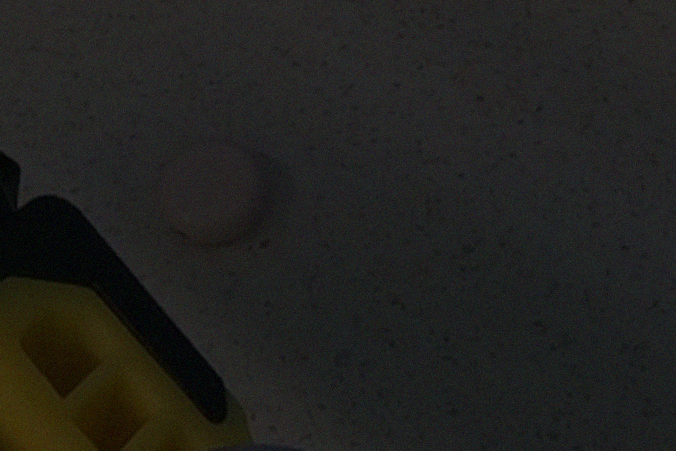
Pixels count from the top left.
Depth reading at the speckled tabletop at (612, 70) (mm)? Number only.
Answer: 450
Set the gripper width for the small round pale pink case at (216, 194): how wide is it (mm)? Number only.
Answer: 51
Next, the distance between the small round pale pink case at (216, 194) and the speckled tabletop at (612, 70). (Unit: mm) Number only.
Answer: 196
